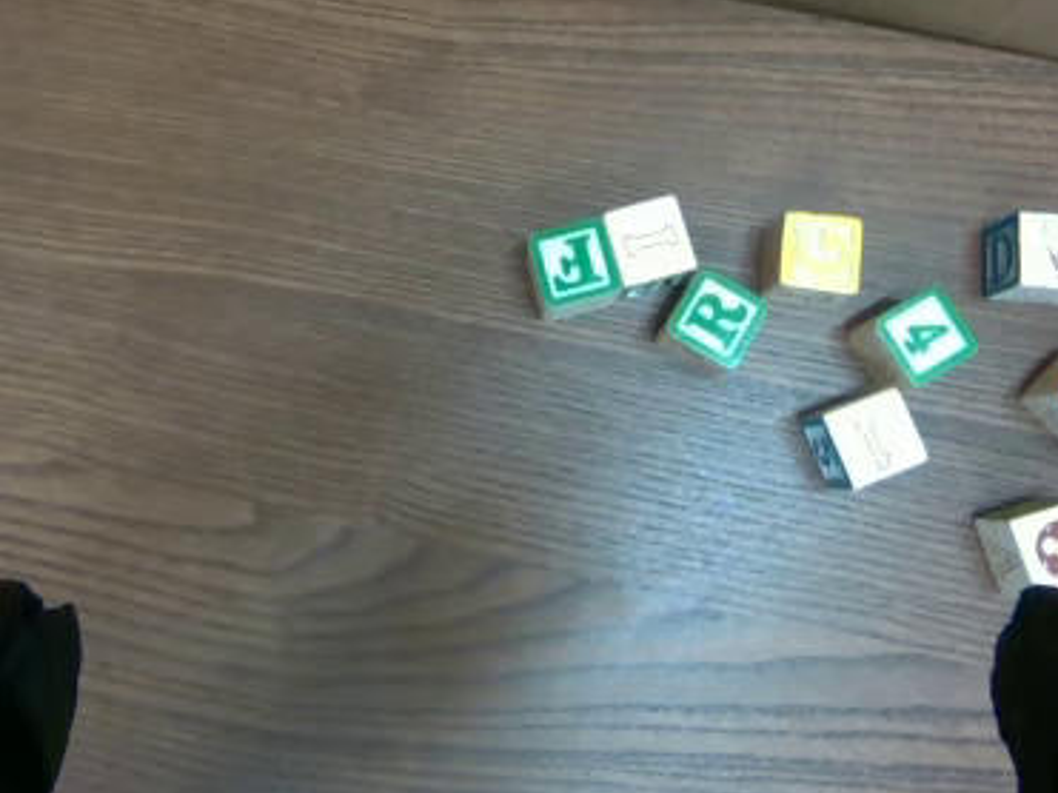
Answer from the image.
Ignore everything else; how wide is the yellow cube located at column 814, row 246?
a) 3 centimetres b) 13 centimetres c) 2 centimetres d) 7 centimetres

a) 3 centimetres

